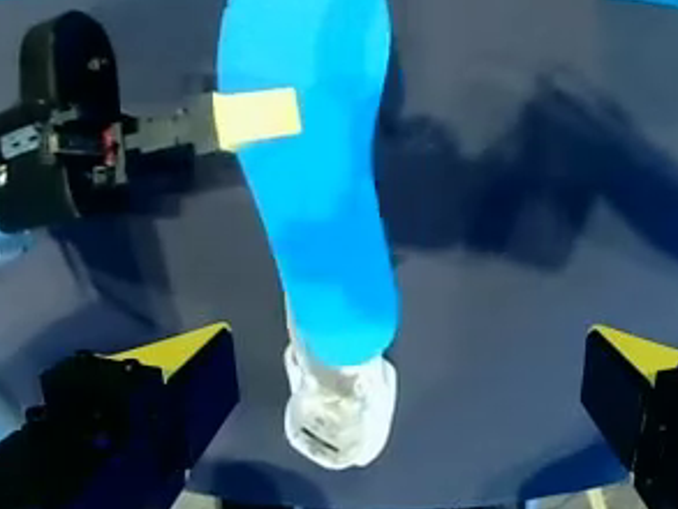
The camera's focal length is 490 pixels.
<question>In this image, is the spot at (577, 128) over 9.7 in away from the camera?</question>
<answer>yes</answer>
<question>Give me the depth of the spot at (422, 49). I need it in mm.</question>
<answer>That's 455 mm.</answer>
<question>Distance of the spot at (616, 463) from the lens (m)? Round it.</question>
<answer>It's about 0.56 m away.</answer>
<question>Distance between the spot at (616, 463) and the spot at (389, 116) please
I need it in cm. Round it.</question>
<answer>Around 55 cm.</answer>
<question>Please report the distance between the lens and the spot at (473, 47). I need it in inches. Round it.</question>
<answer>18 in.</answer>
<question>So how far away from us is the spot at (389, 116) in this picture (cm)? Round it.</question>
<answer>47 cm.</answer>
